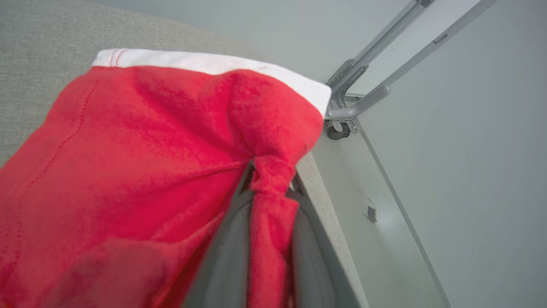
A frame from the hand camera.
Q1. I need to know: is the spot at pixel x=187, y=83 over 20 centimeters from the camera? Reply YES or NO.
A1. NO

